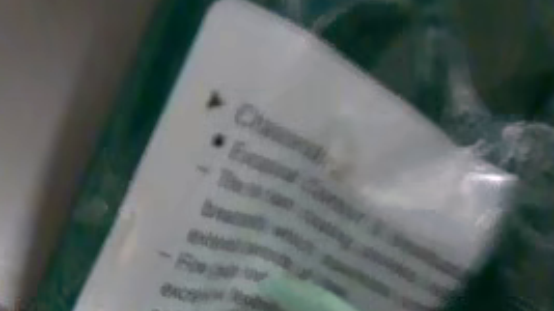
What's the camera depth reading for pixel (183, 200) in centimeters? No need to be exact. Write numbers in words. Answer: Eight centimetres.
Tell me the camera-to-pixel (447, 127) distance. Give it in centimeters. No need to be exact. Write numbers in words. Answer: Nine centimetres.
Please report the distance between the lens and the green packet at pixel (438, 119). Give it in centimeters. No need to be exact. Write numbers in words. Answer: Nine centimetres.
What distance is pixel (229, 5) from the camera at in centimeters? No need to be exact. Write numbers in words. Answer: Eight centimetres.
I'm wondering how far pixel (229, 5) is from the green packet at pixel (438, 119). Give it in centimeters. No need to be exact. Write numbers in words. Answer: Three centimetres.
